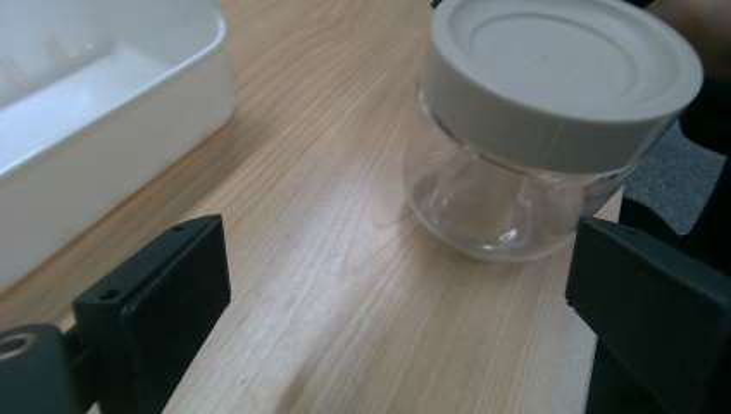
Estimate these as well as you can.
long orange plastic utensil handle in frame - false
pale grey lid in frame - true
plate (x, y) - not in this picture
